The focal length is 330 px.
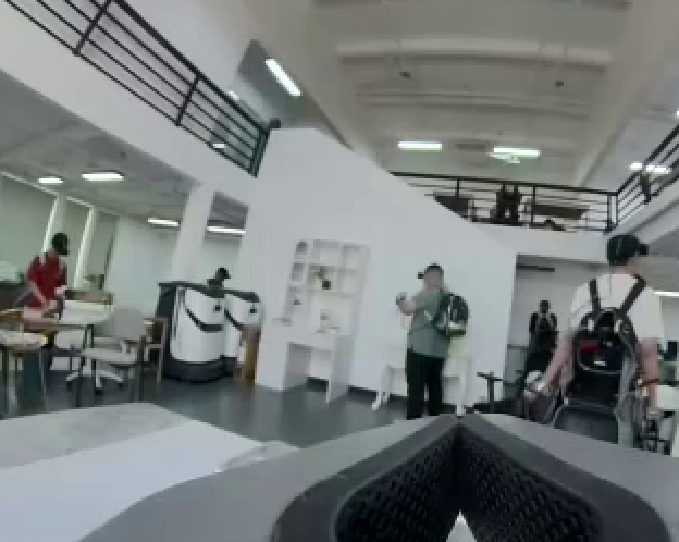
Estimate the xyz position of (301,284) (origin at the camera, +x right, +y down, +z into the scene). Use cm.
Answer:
(-48.7, 16.6, 432.9)

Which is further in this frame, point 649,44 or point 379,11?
point 379,11

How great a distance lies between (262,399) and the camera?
134.92 inches

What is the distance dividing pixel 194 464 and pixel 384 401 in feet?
10.814

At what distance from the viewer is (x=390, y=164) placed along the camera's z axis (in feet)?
29.354

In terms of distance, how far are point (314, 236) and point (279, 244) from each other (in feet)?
1.776

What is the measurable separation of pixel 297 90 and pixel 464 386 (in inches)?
231.80

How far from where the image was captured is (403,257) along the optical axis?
4.023 m

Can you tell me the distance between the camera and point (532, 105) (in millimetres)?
5709

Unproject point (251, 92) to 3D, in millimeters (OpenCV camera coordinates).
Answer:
(-2024, -3676, 6655)

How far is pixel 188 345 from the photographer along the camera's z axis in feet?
11.586

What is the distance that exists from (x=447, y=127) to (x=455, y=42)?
257.8cm

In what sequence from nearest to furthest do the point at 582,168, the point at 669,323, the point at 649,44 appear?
the point at 649,44, the point at 669,323, the point at 582,168

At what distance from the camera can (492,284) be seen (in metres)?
3.612

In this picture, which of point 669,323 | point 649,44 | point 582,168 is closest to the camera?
point 649,44

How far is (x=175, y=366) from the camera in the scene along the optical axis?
3.457 meters

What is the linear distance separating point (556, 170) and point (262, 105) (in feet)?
24.806

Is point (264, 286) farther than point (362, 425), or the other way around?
point (264, 286)

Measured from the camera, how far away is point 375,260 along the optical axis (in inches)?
163.24

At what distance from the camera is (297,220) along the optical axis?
4.616 m

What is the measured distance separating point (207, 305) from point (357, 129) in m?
5.669

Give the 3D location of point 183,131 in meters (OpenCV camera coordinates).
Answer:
(-1.976, -1.642, 3.932)
